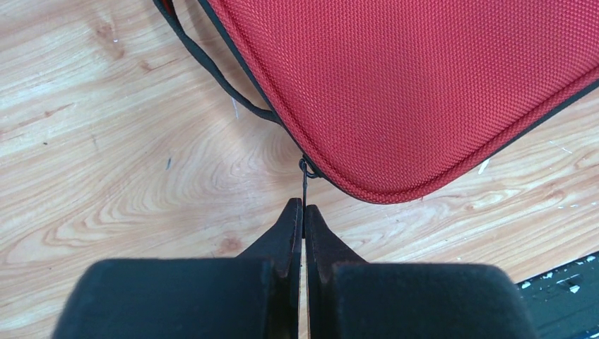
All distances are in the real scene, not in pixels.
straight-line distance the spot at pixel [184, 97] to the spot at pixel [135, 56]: 4.3cm
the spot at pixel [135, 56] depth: 21.2cm
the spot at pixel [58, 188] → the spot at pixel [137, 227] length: 6.2cm
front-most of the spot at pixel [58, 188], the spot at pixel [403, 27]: the spot at pixel [403, 27]
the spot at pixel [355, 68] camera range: 11.5cm
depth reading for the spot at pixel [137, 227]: 22.2cm
